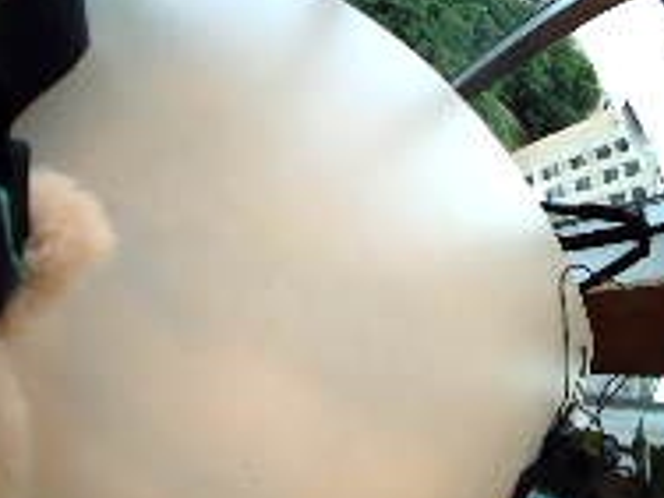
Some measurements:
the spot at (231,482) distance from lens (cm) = 10
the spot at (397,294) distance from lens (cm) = 17
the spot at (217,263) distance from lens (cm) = 13
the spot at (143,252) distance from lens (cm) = 11
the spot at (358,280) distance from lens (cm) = 16
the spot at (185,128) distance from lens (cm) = 13
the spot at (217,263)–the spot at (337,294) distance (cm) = 7
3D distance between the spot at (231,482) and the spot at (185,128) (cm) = 20
